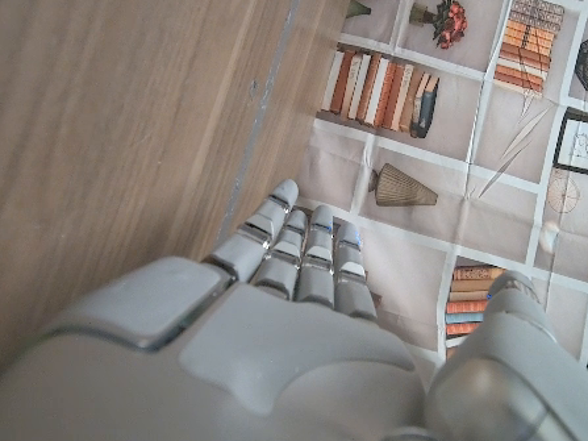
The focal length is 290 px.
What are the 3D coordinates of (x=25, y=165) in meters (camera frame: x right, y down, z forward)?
(-0.091, -0.017, 0.120)

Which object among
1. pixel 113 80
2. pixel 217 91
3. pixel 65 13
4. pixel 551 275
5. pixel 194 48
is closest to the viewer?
pixel 65 13

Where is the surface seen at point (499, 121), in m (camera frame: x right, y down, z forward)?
(0.403, -0.180, 0.523)

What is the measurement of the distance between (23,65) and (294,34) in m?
0.280

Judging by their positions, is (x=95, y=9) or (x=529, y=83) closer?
(x=95, y=9)

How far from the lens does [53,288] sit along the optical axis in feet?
0.469

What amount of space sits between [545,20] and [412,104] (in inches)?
12.39

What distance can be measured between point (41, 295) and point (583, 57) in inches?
33.09

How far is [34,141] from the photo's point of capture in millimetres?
120

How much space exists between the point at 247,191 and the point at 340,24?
1.319 ft

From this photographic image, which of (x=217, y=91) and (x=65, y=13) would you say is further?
(x=217, y=91)

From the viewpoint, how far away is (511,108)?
20.54 inches

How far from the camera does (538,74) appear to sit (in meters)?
0.519

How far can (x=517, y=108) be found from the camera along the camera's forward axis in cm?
52.0

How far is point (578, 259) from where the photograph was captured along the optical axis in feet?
1.584

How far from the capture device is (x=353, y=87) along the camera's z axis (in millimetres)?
568

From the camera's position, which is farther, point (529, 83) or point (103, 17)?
point (529, 83)

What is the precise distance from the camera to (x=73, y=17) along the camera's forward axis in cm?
12.1

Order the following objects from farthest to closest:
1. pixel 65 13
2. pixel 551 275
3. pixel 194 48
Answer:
pixel 551 275
pixel 194 48
pixel 65 13

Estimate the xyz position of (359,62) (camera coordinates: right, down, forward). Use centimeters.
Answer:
(13.2, -28.4, 57.1)

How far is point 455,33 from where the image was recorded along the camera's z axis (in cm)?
54.9

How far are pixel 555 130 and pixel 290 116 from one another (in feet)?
1.732
